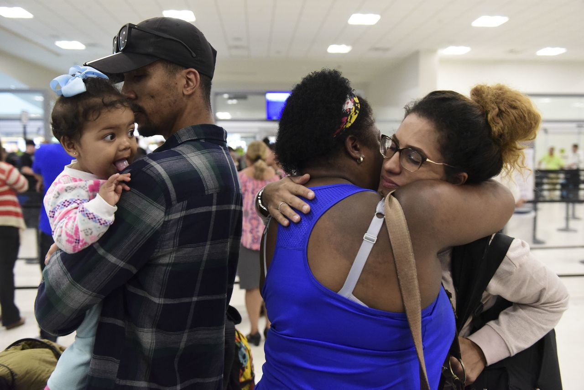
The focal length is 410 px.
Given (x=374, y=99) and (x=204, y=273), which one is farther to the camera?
(x=374, y=99)

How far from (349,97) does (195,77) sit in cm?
47

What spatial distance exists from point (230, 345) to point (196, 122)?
2.30 ft

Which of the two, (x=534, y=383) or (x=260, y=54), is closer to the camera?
(x=534, y=383)

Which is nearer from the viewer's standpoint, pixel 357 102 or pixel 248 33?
pixel 357 102

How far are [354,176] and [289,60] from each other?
12132mm

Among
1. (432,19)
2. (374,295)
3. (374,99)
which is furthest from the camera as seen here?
(374,99)

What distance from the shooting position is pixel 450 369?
3.66 feet

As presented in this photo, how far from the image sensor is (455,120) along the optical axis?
3.36 ft

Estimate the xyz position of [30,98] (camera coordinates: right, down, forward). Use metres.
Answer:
(-8.21, -3.01, 13.01)

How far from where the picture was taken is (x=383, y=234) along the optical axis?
867 millimetres

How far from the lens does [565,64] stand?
1312cm

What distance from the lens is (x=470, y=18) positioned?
848 cm

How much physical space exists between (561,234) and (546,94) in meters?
4.13

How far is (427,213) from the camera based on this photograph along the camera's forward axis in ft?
2.85

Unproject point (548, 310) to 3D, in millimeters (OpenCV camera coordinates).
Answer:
(732, 330, 1183)

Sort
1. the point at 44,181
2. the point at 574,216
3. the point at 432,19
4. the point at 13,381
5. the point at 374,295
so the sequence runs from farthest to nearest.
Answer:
the point at 574,216
the point at 432,19
the point at 44,181
the point at 13,381
the point at 374,295

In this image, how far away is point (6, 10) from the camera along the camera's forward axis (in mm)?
8328

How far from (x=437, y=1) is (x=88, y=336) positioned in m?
8.11

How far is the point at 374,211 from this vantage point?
2.94 ft

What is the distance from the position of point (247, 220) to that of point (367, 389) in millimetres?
3122

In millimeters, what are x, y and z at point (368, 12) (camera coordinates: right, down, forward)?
(1502, -3571, 8102)

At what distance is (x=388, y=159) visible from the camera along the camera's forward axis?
1113mm
